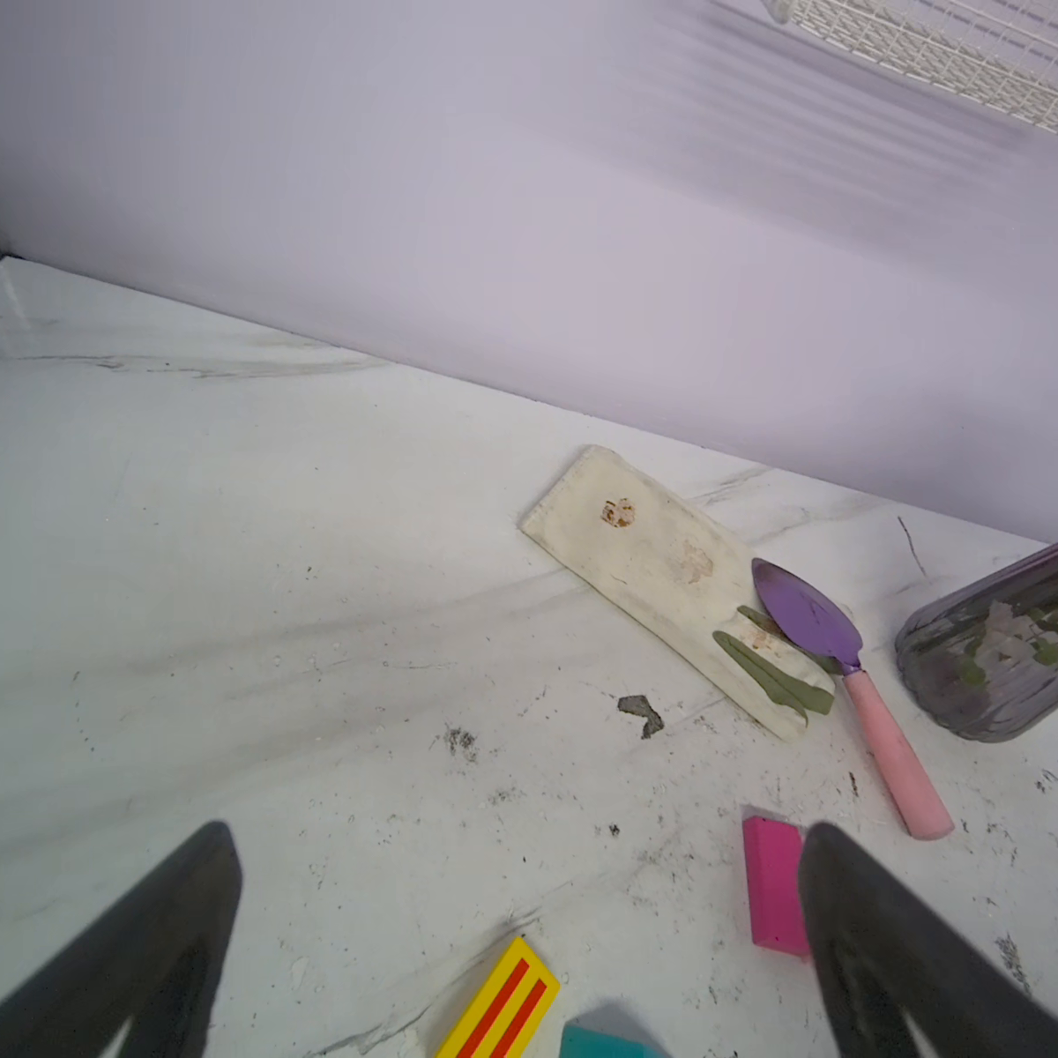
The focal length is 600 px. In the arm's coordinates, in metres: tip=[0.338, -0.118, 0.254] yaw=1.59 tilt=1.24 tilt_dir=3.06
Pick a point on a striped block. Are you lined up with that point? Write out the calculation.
Striped block: pixel (496, 1026)
Where the gripper would land if it went straight down: (368, 1035)
Gap right in the picture: about 0.053 m
Gap up in the picture: about 0.002 m
Picture right, in the arm's axes = (cos(yaw), sin(yaw)) = (cos(1.59), sin(1.59)) = (-0.019, 1.000)
Picture up, in the arm's axes = (-sin(yaw), cos(yaw)) = (-1.000, -0.019)
Move = gap right * picture right + gap up * picture up = 0.053 * (-0.019, 1.000) + 0.002 * (-1.000, -0.019) = (-0.003, 0.053) m
New position = tip + move = (0.338, -0.118) + (-0.003, 0.053) = (0.335, -0.065) m
Distance to move = sqrt((-0.003)^2 + 0.053^2) = 0.053 m
Lined up (within 0.02 m)? 0.053 >= 0.02, so no
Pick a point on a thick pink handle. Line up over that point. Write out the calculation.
Thick pink handle: pixel (925, 813)
Where the gripper would land if it went straight down: (368, 1035)
Gap right in the picture: about 0.329 m
Gap up in the picture: about 0.104 m
Picture right, in the arm's axes = (cos(yaw), sin(yaw)) = (cos(1.59), sin(1.59)) = (-0.019, 1.000)
Picture up, in the arm's axes = (-sin(yaw), cos(yaw)) = (-1.000, -0.019)
Move = gap right * picture right + gap up * picture up = 0.329 * (-0.019, 1.000) + 0.104 * (-1.000, -0.019) = (-0.110, 0.327) m
New position = tip + move = (0.338, -0.118) + (-0.110, 0.327) = (0.228, 0.209) m
Distance to move = sqrt((-0.110)^2 + 0.327^2) = 0.345 m
Lined up before moving (within 0.02 m)? 0.345 >= 0.02, so no
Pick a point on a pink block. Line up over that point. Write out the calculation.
Pink block: pixel (772, 839)
Where the gripper would land if it went straight down: (368, 1035)
Gap right in the picture: about 0.217 m
Gap up in the picture: about 0.084 m
Picture right, in the arm's axes = (cos(yaw), sin(yaw)) = (cos(1.59), sin(1.59)) = (-0.019, 1.000)
Picture up, in the arm's axes = (-sin(yaw), cos(yaw)) = (-1.000, -0.019)
Move = gap right * picture right + gap up * picture up = 0.217 * (-0.019, 1.000) + 0.084 * (-1.000, -0.019) = (-0.088, 0.215) m
New position = tip + move = (0.338, -0.118) + (-0.088, 0.215) = (0.250, 0.097) m
Distance to move = sqrt((-0.088)^2 + 0.215^2) = 0.232 m
Lined up before moving (within 0.02 m)? 0.232 >= 0.02, so no
